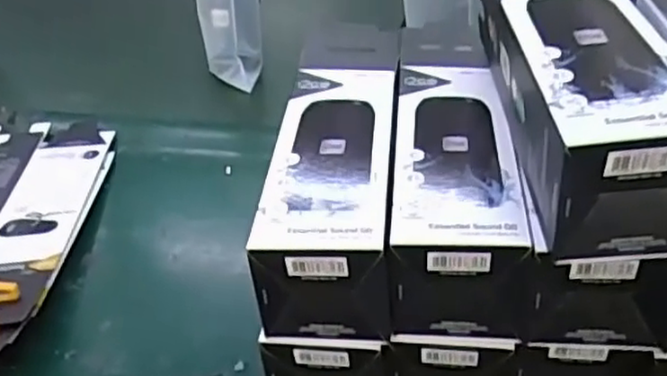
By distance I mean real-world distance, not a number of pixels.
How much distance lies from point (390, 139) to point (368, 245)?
101 mm

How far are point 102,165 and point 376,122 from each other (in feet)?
1.128

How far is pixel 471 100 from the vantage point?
1.577ft

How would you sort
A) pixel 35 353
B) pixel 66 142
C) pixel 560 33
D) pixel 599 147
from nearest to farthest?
1. pixel 599 147
2. pixel 560 33
3. pixel 35 353
4. pixel 66 142

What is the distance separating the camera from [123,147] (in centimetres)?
72.6

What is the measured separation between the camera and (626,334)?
0.387m

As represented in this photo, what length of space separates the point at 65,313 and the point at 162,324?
0.271 feet

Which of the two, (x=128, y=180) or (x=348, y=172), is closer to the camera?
(x=348, y=172)

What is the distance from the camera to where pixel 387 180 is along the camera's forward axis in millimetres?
407

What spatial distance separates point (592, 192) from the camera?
32.4 centimetres

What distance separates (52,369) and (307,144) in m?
0.251

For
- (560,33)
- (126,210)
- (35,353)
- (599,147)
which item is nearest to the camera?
(599,147)

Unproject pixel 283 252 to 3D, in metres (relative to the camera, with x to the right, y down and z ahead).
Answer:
(-0.027, 0.035, 0.374)

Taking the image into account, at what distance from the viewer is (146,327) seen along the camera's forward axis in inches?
20.78

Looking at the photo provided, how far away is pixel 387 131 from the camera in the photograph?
45.1 cm

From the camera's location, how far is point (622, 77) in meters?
0.338

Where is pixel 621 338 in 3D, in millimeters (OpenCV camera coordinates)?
(162, 85, 389)

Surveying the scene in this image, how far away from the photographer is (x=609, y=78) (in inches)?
13.32

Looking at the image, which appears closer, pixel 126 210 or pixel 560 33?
pixel 560 33

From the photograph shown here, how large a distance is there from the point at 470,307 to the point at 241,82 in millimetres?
520

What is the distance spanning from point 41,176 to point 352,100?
349 millimetres

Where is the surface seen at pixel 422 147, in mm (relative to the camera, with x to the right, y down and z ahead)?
(56, -26, 437)

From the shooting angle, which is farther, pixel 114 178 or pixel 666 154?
pixel 114 178
